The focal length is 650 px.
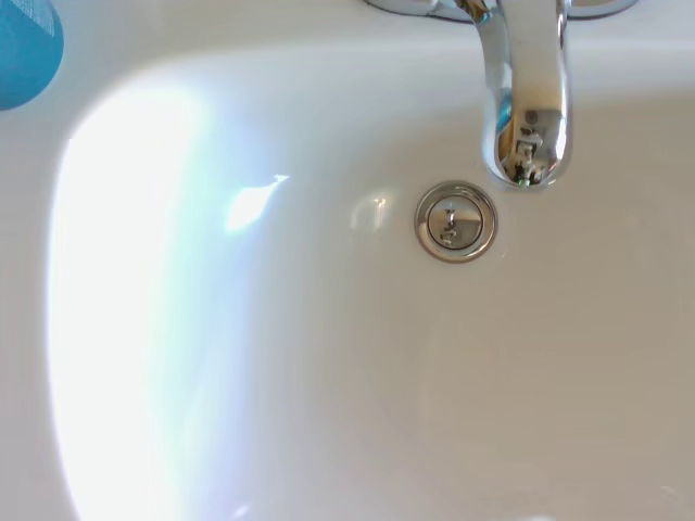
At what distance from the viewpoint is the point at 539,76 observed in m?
0.23

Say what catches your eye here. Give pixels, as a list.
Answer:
- drain (454,221)

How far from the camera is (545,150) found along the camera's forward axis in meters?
0.23
